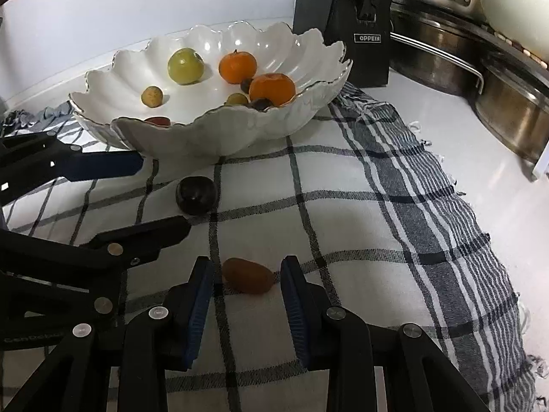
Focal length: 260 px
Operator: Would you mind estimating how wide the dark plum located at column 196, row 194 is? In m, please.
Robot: 0.028 meters
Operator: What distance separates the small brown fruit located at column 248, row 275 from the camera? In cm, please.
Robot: 13.5 centimeters
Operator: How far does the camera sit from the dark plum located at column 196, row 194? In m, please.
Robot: 0.170 meters
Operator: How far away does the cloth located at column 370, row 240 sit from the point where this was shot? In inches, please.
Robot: 6.0 inches
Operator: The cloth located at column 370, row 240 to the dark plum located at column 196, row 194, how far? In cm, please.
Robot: 11.7 centimeters
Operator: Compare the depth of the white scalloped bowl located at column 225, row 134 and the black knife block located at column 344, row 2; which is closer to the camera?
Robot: the white scalloped bowl
